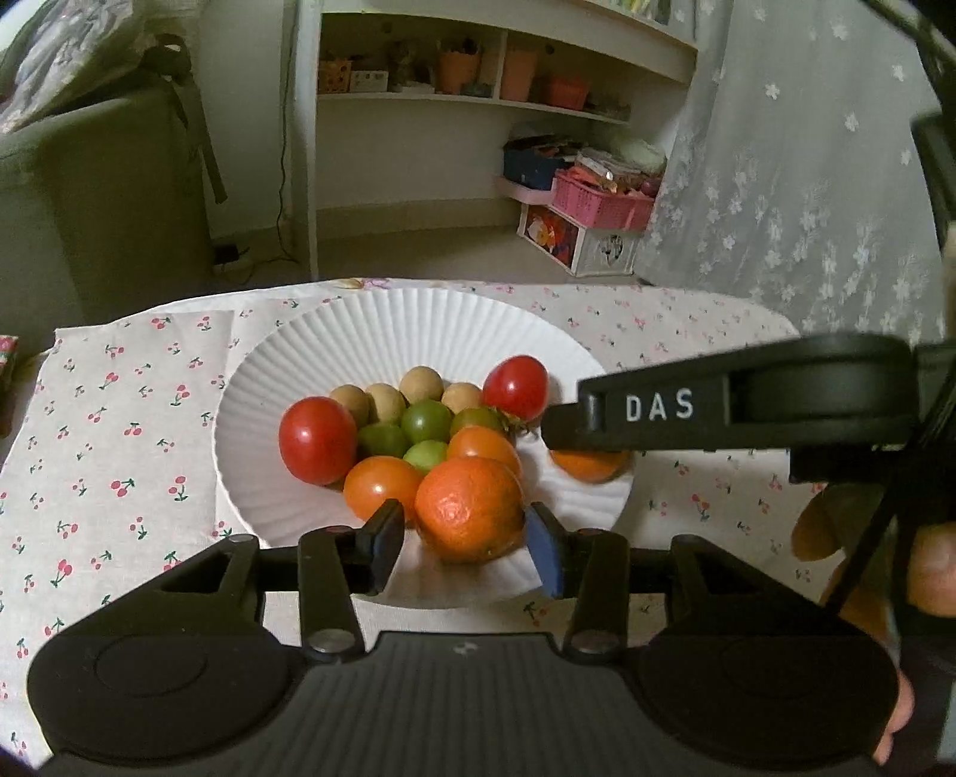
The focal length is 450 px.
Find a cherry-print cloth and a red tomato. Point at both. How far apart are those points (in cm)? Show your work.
Cherry-print cloth: at (111, 495), depth: about 19.4 cm
Red tomato: at (316, 430), depth: about 17.9 cm
Gap in the image plane: about 14.8 cm
Depth gap = 19.4 - 17.9 = 1.5 cm
Distance = sqrt(gap in the image plane^2 + depth gap^2) = sqrt(14.8^2 + 1.5^2) = 14.9 cm
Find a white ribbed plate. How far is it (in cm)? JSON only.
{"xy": [366, 338], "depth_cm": 27.3}
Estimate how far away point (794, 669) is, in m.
0.043
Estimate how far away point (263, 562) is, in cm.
9.1
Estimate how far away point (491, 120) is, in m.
1.133
